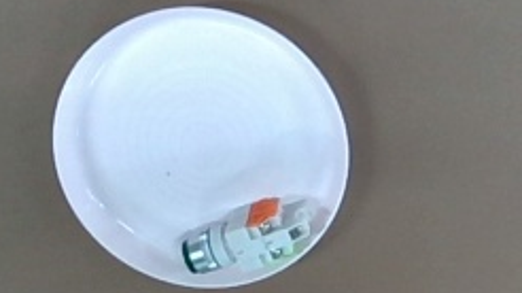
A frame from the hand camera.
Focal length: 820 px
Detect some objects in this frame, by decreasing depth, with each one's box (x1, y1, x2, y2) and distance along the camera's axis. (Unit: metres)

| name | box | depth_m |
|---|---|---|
| white round plate | [53, 6, 348, 289] | 0.514 |
| white plastic object | [182, 197, 316, 274] | 0.509 |

